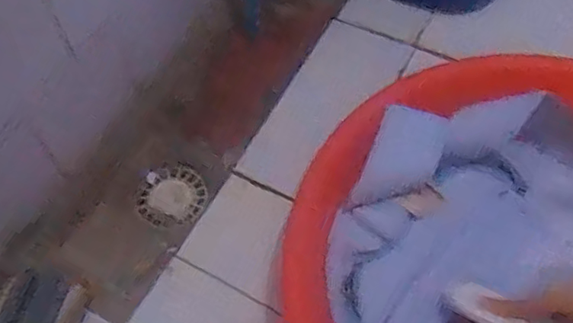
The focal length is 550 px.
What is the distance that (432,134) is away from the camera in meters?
0.561

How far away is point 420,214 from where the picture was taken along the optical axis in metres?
0.550

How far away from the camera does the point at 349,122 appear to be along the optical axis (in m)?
0.539

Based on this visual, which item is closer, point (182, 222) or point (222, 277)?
point (222, 277)

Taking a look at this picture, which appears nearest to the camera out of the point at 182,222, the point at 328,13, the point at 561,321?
the point at 561,321

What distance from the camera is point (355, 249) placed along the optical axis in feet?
1.732

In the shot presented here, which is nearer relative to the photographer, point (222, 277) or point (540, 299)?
point (540, 299)

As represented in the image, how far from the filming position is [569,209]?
0.598 metres

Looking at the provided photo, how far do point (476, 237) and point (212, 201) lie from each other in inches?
12.36

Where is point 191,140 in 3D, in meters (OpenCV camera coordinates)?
(-0.131, -0.029, 0.763)

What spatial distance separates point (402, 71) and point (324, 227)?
378mm

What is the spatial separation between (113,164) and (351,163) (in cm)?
34.3

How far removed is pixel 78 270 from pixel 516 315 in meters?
0.472

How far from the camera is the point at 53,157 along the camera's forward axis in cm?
66.5

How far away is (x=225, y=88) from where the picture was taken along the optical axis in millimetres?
811

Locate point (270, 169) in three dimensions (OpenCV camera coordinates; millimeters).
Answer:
(-20, 10, 715)

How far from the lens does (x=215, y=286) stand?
2.092 feet

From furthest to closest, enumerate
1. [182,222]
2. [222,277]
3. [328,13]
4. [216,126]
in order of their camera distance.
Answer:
[328,13]
[216,126]
[182,222]
[222,277]

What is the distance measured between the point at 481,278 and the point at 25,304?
0.478 meters

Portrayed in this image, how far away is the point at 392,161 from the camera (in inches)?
21.65

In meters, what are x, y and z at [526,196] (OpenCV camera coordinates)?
(0.258, 0.037, 0.595)

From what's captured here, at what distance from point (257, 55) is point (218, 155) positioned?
6.90 inches
